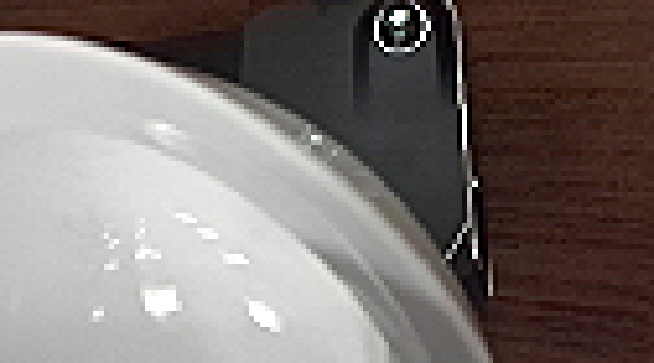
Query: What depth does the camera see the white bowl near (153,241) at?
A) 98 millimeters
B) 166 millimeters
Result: B
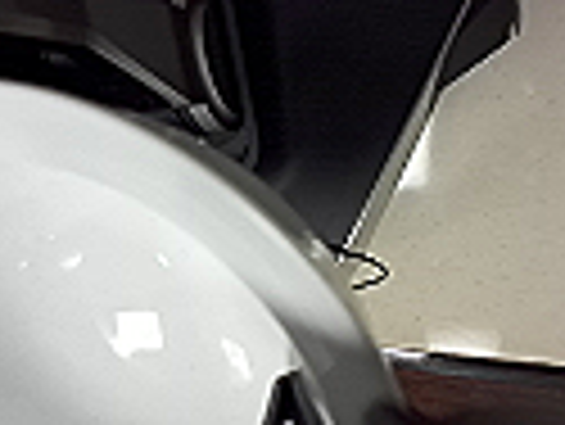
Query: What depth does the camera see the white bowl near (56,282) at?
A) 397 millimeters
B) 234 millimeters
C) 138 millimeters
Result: C
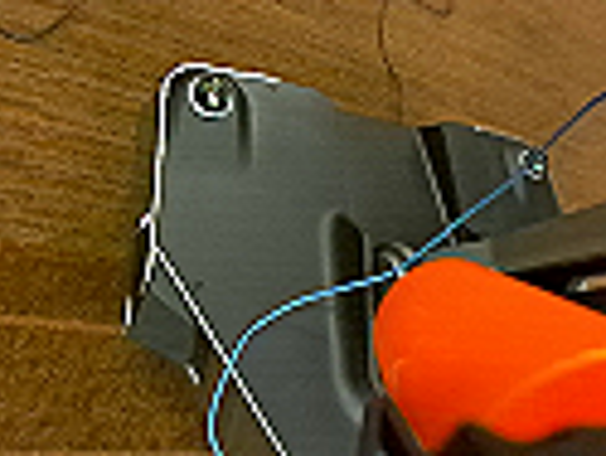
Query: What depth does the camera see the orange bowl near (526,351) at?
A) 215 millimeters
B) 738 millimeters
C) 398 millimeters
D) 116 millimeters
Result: D
